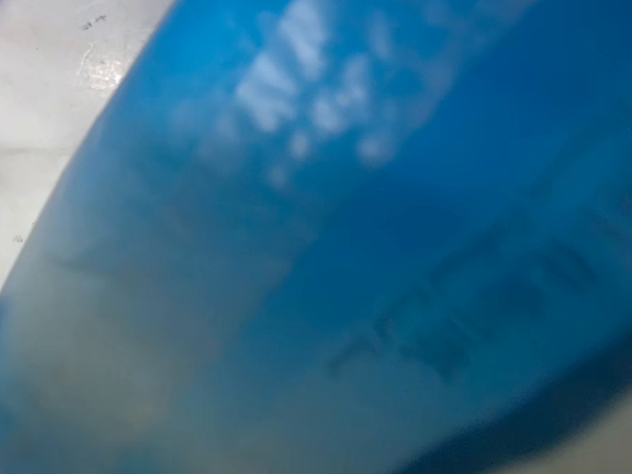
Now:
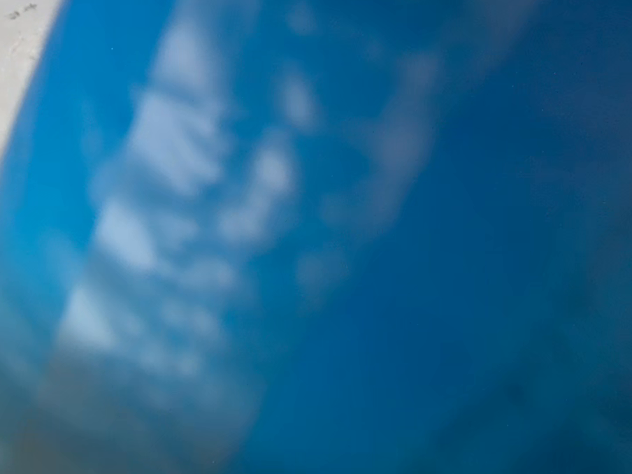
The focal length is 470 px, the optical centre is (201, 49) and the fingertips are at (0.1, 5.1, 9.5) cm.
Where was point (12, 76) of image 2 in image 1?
[86, 79]
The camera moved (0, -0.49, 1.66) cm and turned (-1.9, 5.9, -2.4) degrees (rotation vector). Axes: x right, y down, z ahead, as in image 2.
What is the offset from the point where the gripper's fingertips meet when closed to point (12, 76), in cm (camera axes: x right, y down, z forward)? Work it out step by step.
In image 1: (86, 79)
Lens distortion: small
Without the rotation = (86, 79) rotated by (1.9, -5.9, 2.4) degrees = (33, 58)
Disparity in x = 33 - 12 = 21 px
Pixels from centre = 33 - 201 = -168 px
Depth = (focal length · move right - pixels from centre · move ahead) / disparity = (470 · 0 - (-168) · 1.66) / 21 = (0 - (-278.88)) / 21 = 278.88 / 21 = 13.3 cm
Right of the camera = (x - centre x) · depth / focal length = (12 - 201) · 13.3 / 470 = -5.3 cm
Down from the camera = (y - centre y) · depth / focal length = (76 - 49) · 13.3 / 470 = 0.8 cm
From the fingertips = (right, down, depth) - fingertips = (-5.3, 0.8, 13.3) - (0.1, 5.1, 9.5) = (-5.4, -4.3, 3.8) cm
Between the fingers? no
